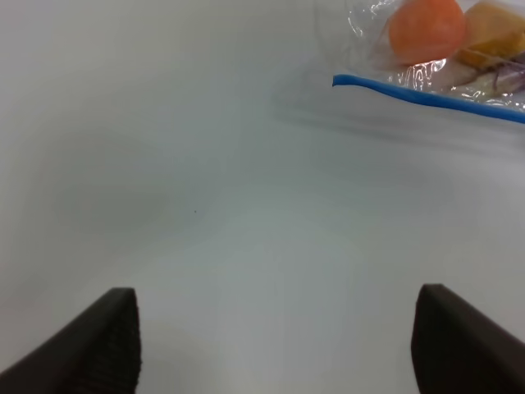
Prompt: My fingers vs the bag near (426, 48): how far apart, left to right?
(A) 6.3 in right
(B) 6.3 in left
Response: A

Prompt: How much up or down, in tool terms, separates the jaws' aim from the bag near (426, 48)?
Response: 0.7 in up

